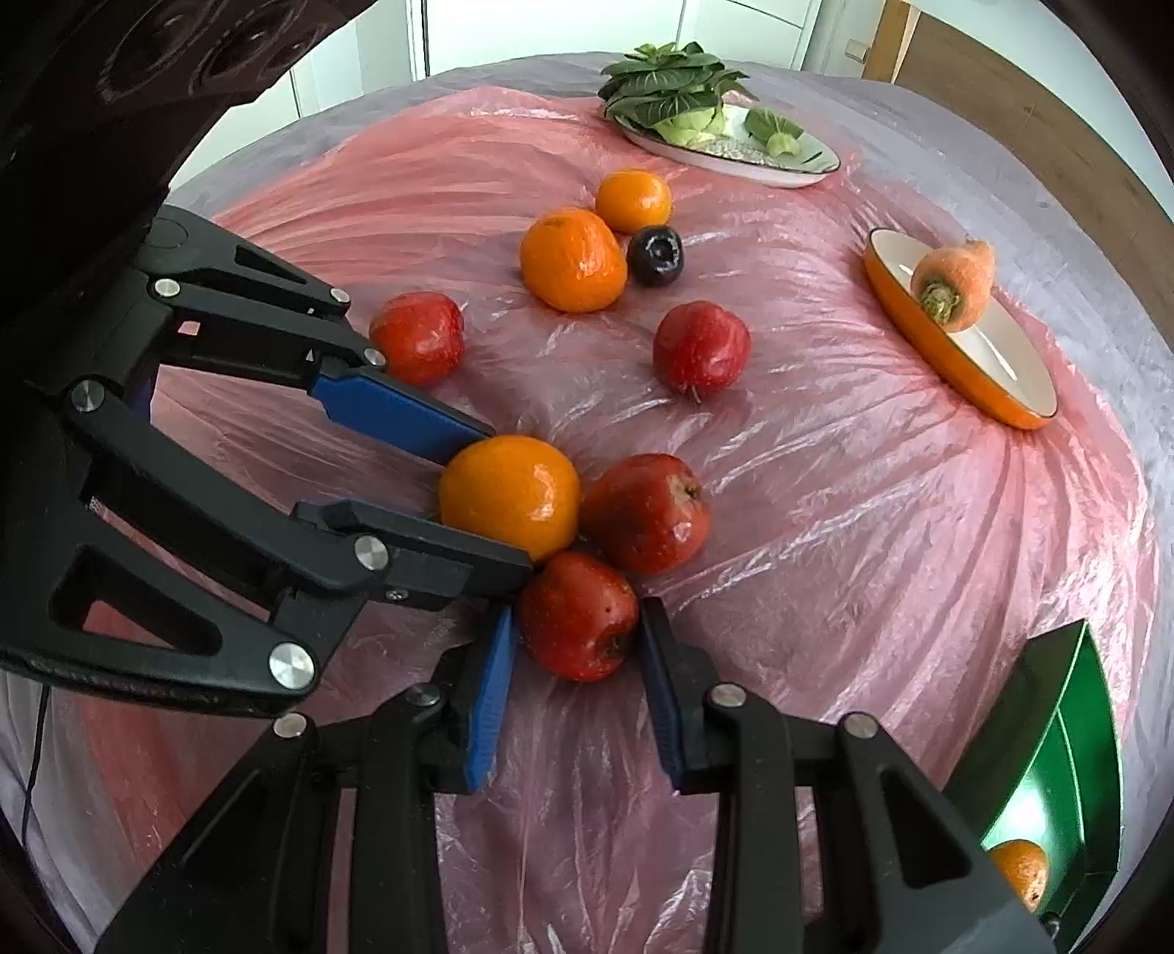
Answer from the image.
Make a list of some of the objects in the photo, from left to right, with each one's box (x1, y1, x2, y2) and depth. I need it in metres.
1. white plate: [617, 104, 841, 189]; 0.268 m
2. dark purple fruit: [627, 225, 684, 287]; 0.169 m
3. green leafy vegetable: [744, 106, 803, 157]; 0.289 m

